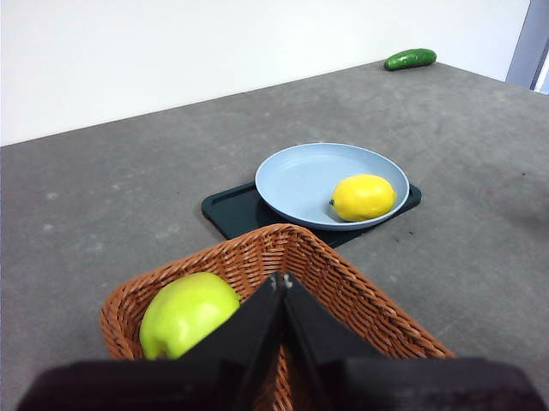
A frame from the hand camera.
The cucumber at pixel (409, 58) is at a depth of 39.5 in.
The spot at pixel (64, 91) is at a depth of 25.9 in.
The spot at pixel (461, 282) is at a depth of 16.3 in.
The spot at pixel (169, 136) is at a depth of 26.8 in.
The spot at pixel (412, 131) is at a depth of 28.1 in.
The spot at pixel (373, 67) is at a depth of 40.5 in.
